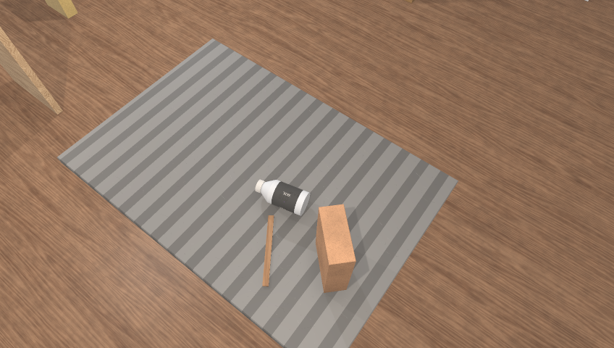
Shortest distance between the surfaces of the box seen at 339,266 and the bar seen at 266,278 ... 3.8 inches
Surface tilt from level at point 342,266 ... 89°
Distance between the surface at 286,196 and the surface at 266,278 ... 7.2 inches
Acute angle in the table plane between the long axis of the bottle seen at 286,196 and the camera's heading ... 68°
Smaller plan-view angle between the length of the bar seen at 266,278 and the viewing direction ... 0°
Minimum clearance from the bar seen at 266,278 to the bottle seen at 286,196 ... 0.9 inches
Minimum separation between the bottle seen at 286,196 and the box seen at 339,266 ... 2.6 inches
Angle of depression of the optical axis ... 58°
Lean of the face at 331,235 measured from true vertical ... 90°
